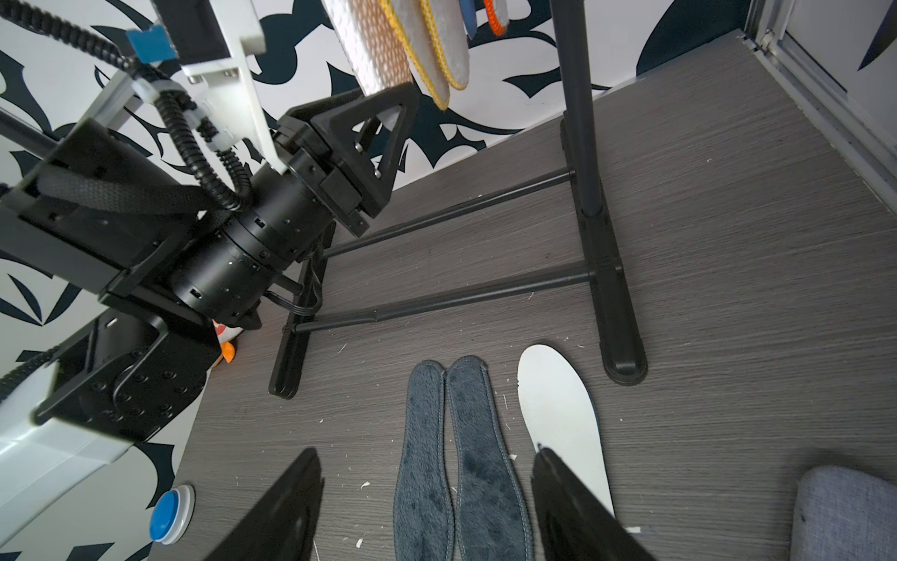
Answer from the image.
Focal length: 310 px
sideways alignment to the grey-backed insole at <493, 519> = Right: 0.065 metres.
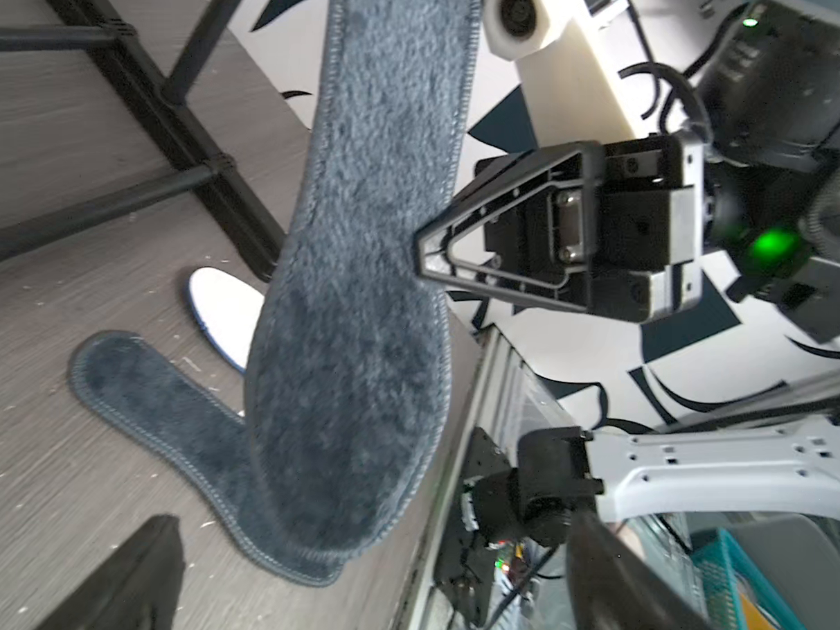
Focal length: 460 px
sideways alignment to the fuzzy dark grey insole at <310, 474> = Left: 0.021 metres.
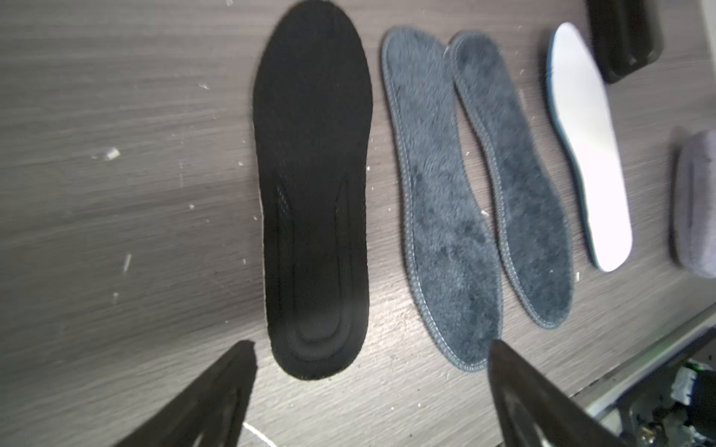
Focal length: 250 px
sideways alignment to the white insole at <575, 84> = Right: 0.205 metres.
